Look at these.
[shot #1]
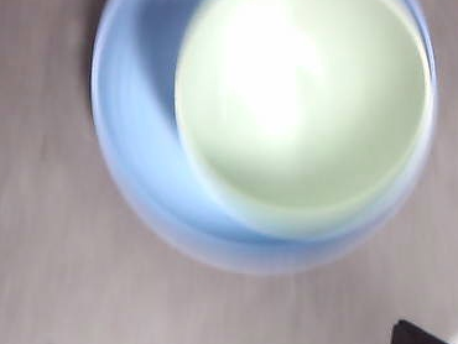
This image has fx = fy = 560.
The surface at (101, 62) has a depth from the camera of 298 mm.
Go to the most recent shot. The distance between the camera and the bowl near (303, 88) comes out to 342 mm.
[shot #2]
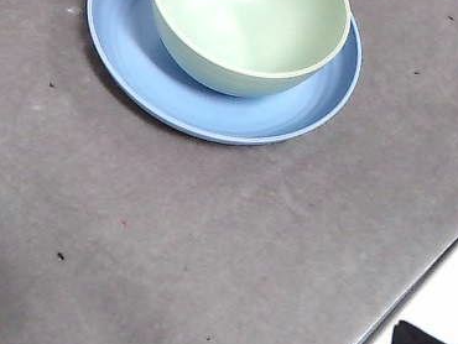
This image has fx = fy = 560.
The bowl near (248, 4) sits 436 mm from the camera.
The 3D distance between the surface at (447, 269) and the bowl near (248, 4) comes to 238 mm.
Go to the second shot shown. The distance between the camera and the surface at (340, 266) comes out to 365 mm.
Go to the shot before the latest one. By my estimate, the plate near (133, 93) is 316 mm from the camera.
